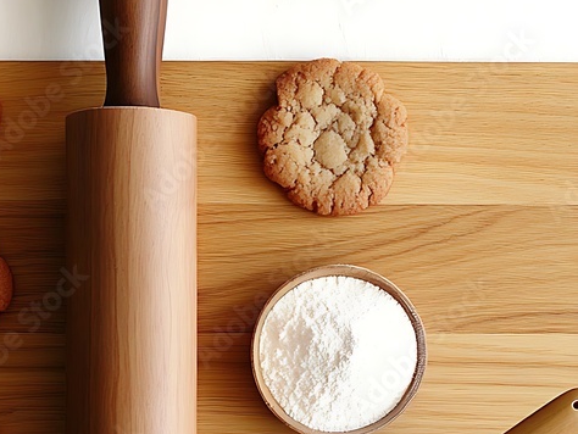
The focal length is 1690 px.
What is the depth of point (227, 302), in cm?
67.6
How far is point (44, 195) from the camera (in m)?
0.678
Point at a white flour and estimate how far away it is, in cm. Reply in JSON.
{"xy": [338, 352], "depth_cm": 63.8}
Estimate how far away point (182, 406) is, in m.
0.632
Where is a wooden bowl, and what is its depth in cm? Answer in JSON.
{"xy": [359, 277], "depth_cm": 65.4}
